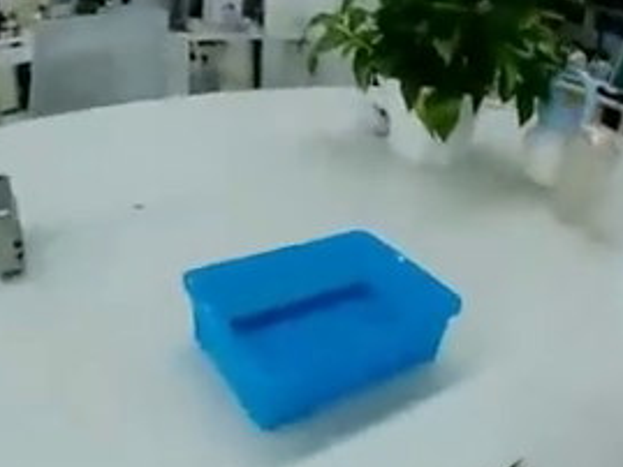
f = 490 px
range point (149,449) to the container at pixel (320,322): 6.8 inches
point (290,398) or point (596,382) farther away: Point (596,382)
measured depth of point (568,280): 19.3 inches
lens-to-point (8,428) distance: 10.2 inches
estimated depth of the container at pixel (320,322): 15.2 inches
